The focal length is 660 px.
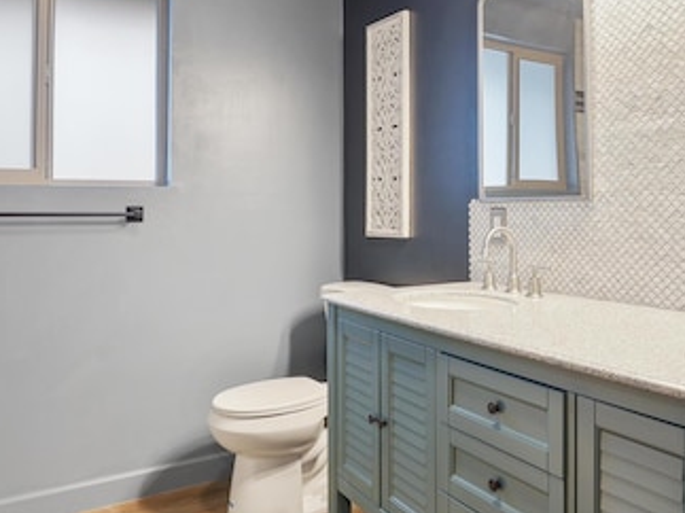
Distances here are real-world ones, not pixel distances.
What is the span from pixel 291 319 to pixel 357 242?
18.1 inches

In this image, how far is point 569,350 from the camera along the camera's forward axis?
1.19 metres

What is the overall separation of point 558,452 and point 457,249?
4.10 ft

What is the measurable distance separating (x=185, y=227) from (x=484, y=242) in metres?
1.29

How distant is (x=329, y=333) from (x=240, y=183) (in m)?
1.11

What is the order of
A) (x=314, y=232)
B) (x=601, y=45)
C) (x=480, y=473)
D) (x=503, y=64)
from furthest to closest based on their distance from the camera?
(x=314, y=232), (x=503, y=64), (x=601, y=45), (x=480, y=473)

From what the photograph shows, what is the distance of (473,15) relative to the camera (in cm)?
225

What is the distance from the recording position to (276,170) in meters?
3.01

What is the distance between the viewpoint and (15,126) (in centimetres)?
269

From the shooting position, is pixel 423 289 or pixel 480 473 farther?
pixel 423 289

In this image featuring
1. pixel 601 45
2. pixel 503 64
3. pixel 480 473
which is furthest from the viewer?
pixel 503 64

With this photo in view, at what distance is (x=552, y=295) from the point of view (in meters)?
1.95

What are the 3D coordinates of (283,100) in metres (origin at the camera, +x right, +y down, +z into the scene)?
(-0.26, -0.71, 3.01)

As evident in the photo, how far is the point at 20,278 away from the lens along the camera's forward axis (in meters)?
2.63

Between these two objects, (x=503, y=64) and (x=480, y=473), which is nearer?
(x=480, y=473)

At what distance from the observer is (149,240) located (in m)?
2.80

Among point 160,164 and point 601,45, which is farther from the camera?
point 160,164

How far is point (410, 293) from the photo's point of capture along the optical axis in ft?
6.99

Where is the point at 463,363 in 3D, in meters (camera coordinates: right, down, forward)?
(0.27, 0.24, 1.46)

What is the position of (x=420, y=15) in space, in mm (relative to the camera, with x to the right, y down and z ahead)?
(316, -956, 2540)

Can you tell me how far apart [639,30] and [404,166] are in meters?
1.14

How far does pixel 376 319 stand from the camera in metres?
1.81

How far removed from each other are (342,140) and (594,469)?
2257 millimetres
